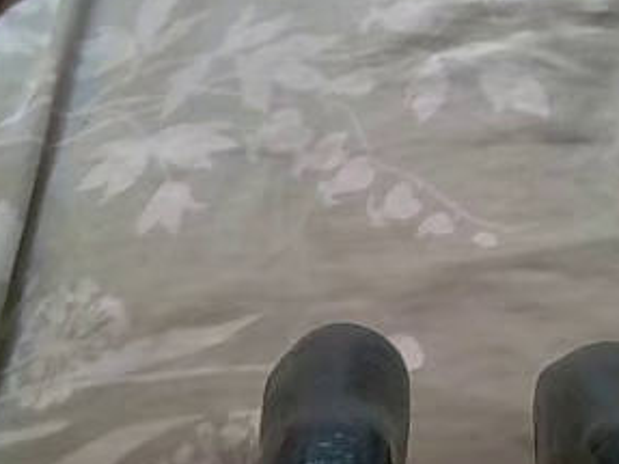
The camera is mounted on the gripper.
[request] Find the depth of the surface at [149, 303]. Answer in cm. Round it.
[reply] 38 centimetres
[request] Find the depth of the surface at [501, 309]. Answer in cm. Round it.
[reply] 35 centimetres
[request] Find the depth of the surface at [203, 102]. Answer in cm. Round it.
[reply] 45 centimetres
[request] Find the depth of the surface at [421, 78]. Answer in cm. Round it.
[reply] 43 centimetres
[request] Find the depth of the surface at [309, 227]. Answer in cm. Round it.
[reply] 39 centimetres
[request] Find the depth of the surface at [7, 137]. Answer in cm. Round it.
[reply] 45 centimetres
